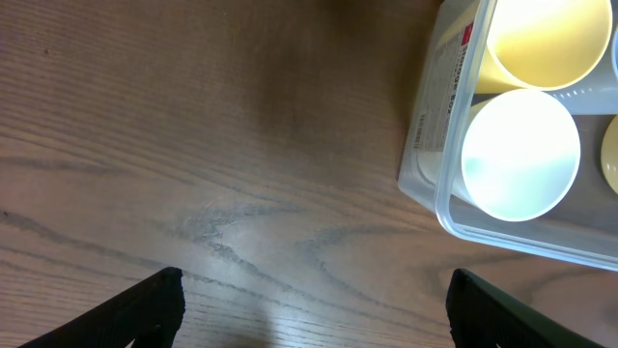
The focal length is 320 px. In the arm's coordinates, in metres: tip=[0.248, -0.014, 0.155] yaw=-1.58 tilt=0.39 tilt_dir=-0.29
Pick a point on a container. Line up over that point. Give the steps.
Container: pixel (572, 236)
Going straight down, the gripper lands at: (287, 202)
Gap right in the picture ~ 0.268 m
Gap up in the picture ~ -0.035 m
Picture right, in the arm's axes = (cos(yaw), sin(yaw)) = (cos(-1.58), sin(-1.58)) = (-0.009, -1.000)
Picture up, in the arm's axes = (-sin(yaw), cos(yaw)) = (1.000, -0.009)
Move = gap right * picture right + gap up * picture up = 0.268 * (-0.009, -1.000) + (-0.035) * (1.000, -0.009) = (-0.037, -0.268) m
Target = tip + move = (0.248, -0.014) + (-0.037, -0.268) = (0.211, -0.282) m
Length of the move = sqrt((-0.037)**2 + (-0.268)**2) = 0.271 m
Lined up already (within 0.02 m)? 0.271 >= 0.02, so no
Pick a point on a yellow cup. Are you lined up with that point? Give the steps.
Yellow cup: pixel (550, 34)
Going straight down, the gripper lands at: (287, 202)
Gap right in the picture ~ 0.164 m
Gap up in the picture ~ 0.119 m
Picture right, in the arm's axes = (cos(yaw), sin(yaw)) = (cos(-1.58), sin(-1.58)) = (-0.009, -1.000)
Picture up, in the arm's axes = (-sin(yaw), cos(yaw)) = (1.000, -0.009)
Move = gap right * picture right + gap up * picture up = 0.164 * (-0.009, -1.000) + 0.119 * (1.000, -0.009) = (0.118, -0.165) m
Target = tip + move = (0.248, -0.014) + (0.118, -0.165) = (0.366, -0.179) m
Length of the move = sqrt(0.118**2 + (-0.165)**2) = 0.203 m
Lined up (within 0.02 m)? 0.203 >= 0.02, so no
